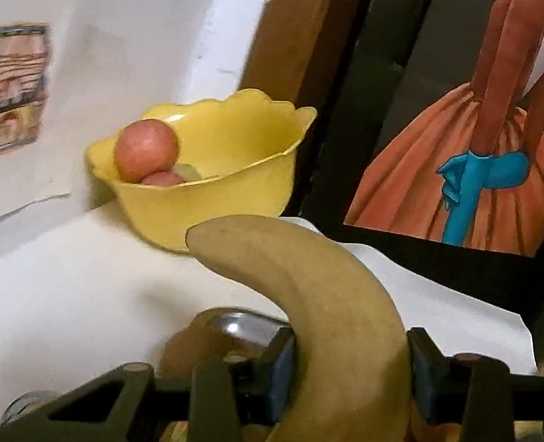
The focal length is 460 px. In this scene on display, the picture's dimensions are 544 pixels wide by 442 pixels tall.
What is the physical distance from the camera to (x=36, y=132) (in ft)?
1.14

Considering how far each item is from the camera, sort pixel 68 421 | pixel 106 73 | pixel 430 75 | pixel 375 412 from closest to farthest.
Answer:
1. pixel 68 421
2. pixel 375 412
3. pixel 106 73
4. pixel 430 75

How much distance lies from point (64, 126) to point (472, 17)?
0.74 meters

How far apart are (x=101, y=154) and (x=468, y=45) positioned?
2.282 ft

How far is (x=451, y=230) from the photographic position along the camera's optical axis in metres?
0.97

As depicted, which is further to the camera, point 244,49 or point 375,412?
point 244,49

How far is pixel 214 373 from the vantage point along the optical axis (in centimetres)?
9.4

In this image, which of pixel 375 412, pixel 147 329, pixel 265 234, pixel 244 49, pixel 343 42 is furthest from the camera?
pixel 343 42

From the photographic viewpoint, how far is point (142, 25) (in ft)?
1.42

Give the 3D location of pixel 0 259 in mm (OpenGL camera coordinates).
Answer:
(-229, -30, -332)

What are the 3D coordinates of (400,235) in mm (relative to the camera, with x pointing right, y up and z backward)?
(269, -31, -939)

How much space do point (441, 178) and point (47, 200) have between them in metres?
0.76

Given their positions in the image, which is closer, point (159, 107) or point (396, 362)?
point (396, 362)

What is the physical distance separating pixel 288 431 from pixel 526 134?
998mm

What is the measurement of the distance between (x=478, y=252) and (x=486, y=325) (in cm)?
60.9

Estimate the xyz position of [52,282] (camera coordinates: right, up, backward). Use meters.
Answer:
(-0.176, -0.047, -0.332)

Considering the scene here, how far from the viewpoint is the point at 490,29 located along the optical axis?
0.77m

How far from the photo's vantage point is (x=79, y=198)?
44.8 cm

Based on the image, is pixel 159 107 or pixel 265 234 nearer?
pixel 265 234

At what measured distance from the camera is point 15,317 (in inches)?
11.13

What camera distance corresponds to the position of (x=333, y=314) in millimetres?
136

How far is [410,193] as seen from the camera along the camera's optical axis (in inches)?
35.32

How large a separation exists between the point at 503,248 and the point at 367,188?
1.445 feet
